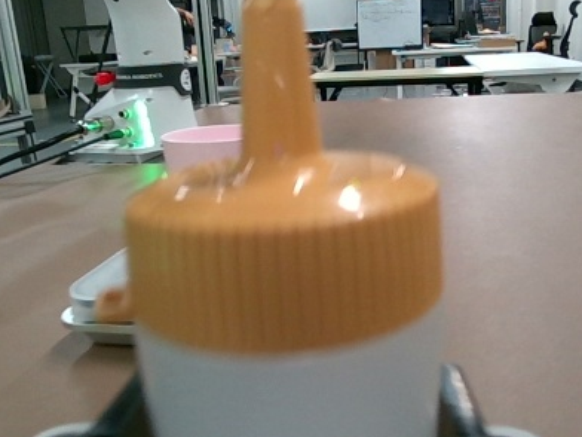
Cutting the print down the middle and keeping only the right piece, would you still have most of the cup @ x=193, y=144? -> no
Consider two claims. First: the cup @ x=193, y=144 is farther from the lens than the bottle @ x=285, y=263. Second: the bottle @ x=285, y=263 is farther from the lens than the cup @ x=193, y=144. Which one is wrong, the second claim or the first claim? -> the second claim
After mirroring the image left-to-right, would the cup @ x=193, y=144 sit to the right or left of the bottle @ x=285, y=263? -> right
Scanning this photo from bottom to top, which of the cup @ x=193, y=144 or the bottle @ x=285, y=263 do you reach last? -> the cup
